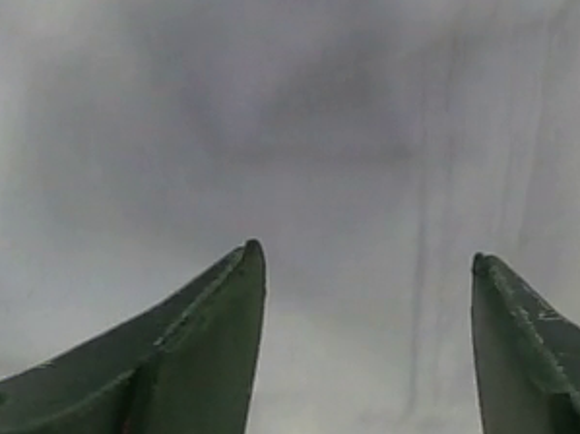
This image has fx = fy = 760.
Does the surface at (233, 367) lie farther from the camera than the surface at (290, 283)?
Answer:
no
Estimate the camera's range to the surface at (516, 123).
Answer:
181 millimeters
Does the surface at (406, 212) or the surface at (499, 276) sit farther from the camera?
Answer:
the surface at (406, 212)
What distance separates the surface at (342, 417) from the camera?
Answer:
217 millimeters
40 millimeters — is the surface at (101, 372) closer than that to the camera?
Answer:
no
